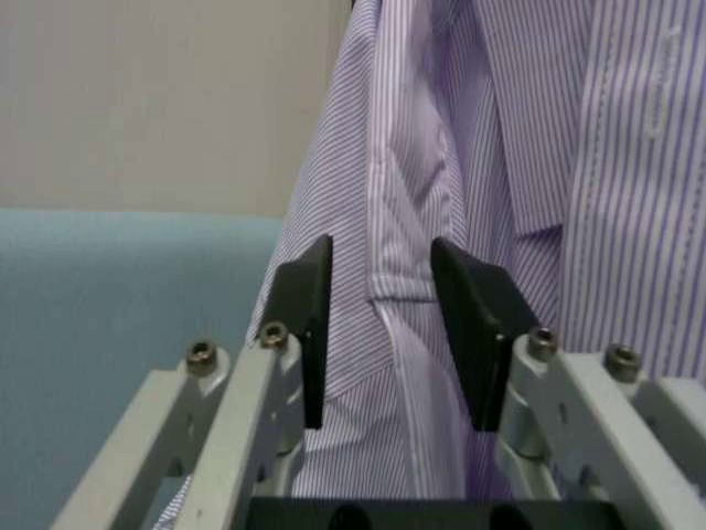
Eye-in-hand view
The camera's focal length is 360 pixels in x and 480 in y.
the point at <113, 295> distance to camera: 41.6 cm
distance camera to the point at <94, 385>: 40.5 cm
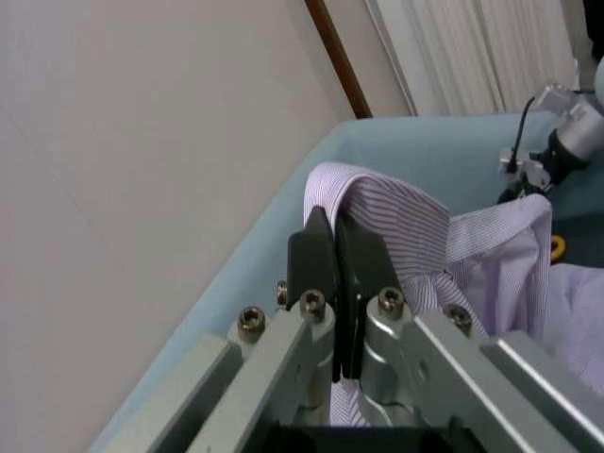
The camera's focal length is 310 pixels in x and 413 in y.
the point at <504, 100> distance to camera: 112.8 cm
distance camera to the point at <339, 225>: 13.5 cm
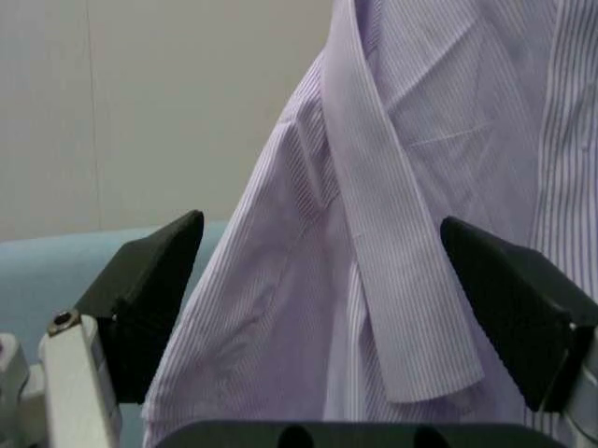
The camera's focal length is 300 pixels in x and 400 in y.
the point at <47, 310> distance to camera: 46.7 cm
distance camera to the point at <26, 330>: 45.9 cm
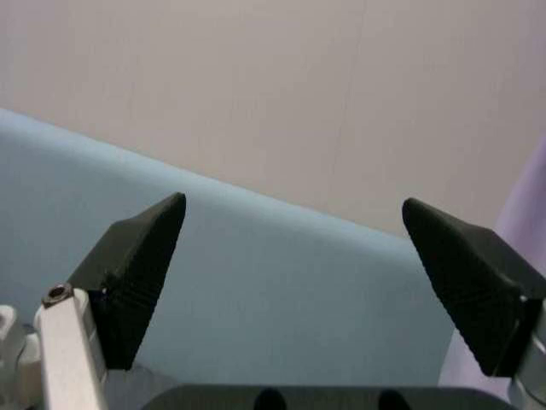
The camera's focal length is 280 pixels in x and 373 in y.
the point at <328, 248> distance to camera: 67.3 cm
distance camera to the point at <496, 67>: 67.4 cm
